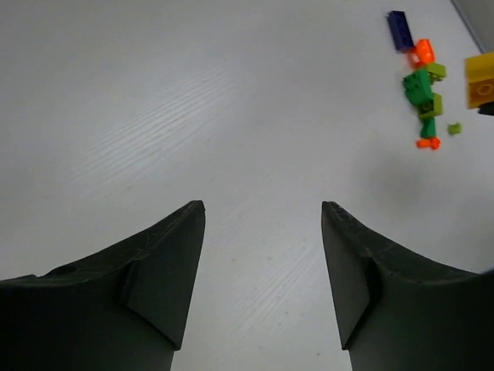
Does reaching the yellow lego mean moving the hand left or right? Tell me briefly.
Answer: Pretty sure it's right.
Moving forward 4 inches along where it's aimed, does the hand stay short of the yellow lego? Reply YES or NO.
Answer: YES
